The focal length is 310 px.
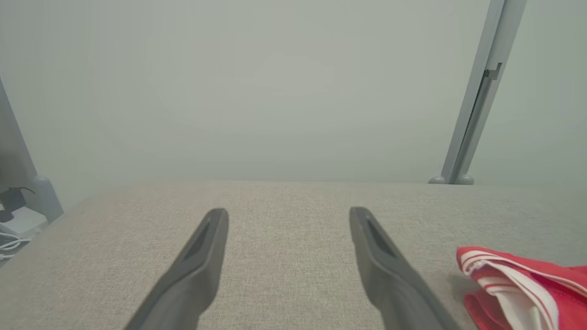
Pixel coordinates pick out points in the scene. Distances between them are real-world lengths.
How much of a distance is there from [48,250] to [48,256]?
1.4cm

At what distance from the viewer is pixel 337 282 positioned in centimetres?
25.1

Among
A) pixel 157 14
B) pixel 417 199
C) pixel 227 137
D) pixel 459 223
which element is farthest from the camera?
pixel 227 137

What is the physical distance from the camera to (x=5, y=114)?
2.091 ft

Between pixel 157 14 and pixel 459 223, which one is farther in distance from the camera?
pixel 157 14

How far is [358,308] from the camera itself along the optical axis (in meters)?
0.226

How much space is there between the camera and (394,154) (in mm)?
713

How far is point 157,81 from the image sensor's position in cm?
63.0

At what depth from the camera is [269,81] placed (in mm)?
638

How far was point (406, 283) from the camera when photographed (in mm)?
73

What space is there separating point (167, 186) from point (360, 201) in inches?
10.63

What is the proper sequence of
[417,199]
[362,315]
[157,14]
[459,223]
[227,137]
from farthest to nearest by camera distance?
[227,137]
[157,14]
[417,199]
[459,223]
[362,315]

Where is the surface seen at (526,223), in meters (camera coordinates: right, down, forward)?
(0.268, 0.067, 0.337)

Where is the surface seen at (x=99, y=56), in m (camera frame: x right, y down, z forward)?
(-0.374, -0.209, 0.605)

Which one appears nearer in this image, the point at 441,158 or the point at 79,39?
the point at 79,39

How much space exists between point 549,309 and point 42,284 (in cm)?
38.8

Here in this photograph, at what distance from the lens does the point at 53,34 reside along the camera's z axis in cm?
58.3

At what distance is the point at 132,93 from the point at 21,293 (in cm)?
47.6

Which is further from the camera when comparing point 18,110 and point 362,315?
point 18,110

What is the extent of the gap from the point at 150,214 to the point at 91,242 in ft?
0.221

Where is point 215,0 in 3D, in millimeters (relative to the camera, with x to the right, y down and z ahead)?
(-139, -296, 575)

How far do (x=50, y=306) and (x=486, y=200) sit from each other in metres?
0.482

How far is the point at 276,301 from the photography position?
232 mm
